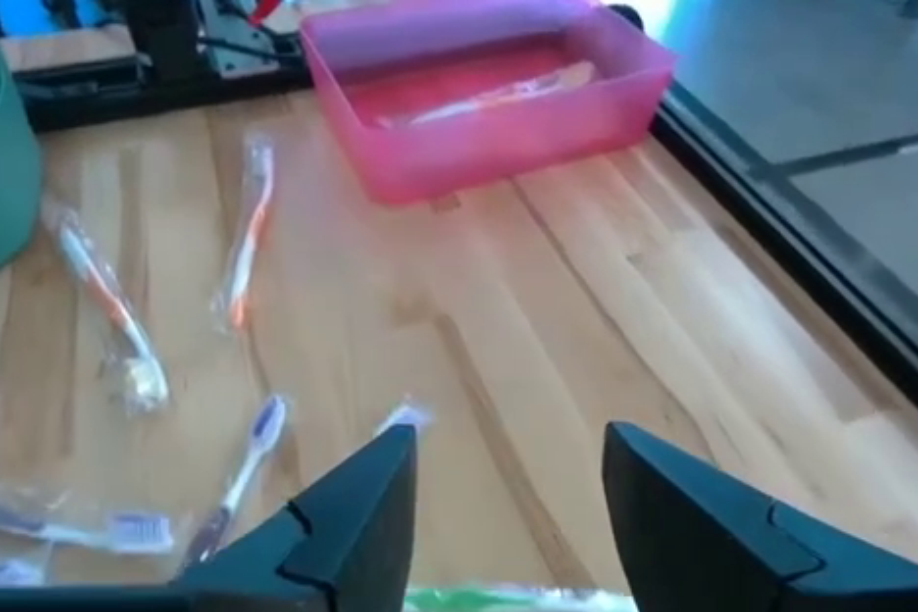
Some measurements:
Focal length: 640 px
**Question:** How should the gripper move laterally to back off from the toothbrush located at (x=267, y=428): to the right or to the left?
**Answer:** Right

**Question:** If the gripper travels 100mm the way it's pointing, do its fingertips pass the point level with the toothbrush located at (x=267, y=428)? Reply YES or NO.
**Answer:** NO

